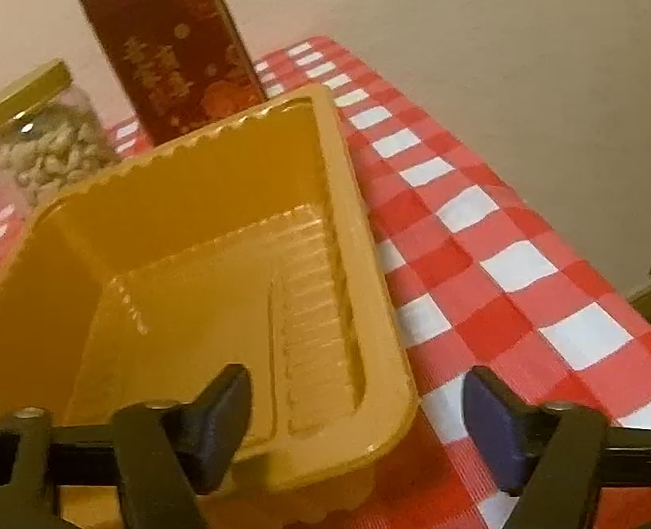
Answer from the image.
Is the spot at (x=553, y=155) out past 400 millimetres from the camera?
yep
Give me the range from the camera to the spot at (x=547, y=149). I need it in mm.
845
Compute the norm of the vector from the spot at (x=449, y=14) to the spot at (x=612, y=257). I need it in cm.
55.2
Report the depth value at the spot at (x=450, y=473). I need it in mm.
188
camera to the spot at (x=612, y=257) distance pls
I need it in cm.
99.1
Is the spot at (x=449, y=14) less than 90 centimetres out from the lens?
yep
